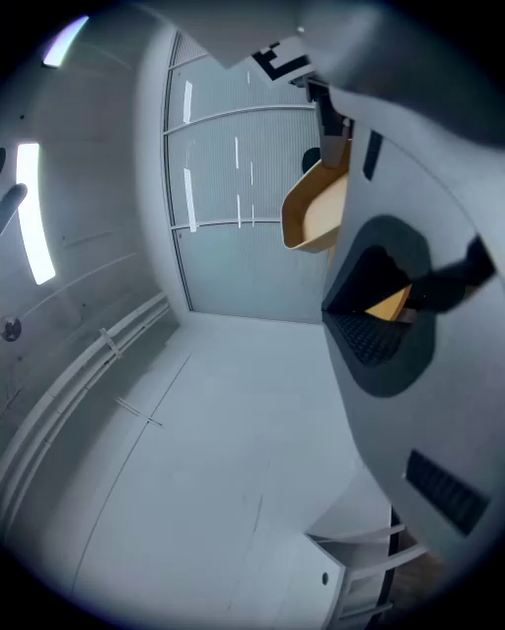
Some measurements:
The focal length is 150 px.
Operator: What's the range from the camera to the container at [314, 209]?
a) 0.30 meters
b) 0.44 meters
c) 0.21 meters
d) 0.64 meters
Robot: c)
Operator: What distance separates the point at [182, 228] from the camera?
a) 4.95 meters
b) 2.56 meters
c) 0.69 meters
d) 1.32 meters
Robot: d)
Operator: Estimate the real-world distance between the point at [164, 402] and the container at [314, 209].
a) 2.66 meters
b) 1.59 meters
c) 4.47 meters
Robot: b)
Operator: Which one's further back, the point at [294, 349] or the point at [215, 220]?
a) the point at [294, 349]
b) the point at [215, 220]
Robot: a)
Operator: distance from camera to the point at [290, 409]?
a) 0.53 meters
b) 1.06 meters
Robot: b)
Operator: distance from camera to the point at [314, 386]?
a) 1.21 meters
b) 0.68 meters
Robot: a)
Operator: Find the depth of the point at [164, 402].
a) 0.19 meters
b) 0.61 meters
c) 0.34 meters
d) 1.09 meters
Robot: d)
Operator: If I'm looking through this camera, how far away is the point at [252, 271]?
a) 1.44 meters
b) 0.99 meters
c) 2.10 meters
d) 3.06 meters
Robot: a)
